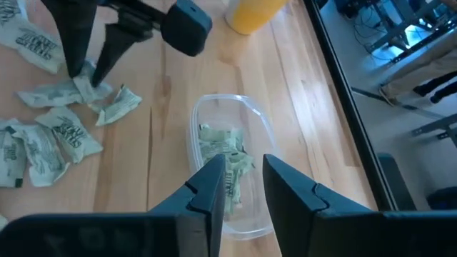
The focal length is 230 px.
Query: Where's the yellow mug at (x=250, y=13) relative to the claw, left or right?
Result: Right.
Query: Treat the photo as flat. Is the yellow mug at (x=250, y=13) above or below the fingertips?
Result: Above.
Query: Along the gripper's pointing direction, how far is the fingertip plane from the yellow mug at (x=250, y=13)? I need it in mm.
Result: ~298 mm.
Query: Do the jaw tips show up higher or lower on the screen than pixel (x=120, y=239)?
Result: Higher.
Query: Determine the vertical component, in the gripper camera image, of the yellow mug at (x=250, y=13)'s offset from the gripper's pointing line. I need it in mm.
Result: 95 mm up.
